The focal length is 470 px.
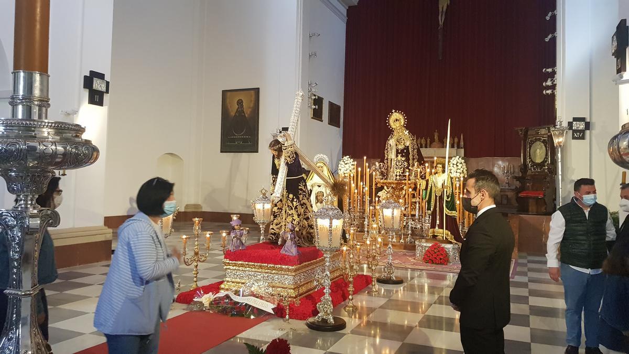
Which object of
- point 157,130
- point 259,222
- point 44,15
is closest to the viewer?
point 44,15

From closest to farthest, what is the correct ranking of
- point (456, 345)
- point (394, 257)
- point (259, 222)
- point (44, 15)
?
1. point (44, 15)
2. point (456, 345)
3. point (259, 222)
4. point (394, 257)

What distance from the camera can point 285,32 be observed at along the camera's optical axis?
14.7 metres

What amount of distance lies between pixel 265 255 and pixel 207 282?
1.67 meters

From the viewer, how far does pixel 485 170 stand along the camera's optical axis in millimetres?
3379

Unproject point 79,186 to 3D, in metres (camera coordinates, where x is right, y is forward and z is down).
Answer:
(-4.06, 8.04, 0.16)

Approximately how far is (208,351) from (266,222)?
259 centimetres

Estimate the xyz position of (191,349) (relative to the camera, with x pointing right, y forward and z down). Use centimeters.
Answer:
(-113, 427, 158)

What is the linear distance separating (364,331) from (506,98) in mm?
12601

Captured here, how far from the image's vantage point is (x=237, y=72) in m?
15.4

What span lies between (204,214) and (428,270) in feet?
30.7

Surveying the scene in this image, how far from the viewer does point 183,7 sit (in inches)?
597

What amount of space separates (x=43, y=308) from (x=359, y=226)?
32.0ft

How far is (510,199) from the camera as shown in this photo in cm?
1393

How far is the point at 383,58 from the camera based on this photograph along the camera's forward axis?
56.9 ft

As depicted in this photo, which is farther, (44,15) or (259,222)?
(259,222)

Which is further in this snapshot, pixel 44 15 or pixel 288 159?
pixel 288 159

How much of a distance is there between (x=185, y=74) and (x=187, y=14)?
1.96 metres

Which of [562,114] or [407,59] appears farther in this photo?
[407,59]

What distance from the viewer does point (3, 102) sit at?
799cm

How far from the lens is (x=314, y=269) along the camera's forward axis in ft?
21.2

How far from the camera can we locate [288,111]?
14.5 m

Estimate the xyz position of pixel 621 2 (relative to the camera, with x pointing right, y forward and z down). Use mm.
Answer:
(5739, 8703, -3254)
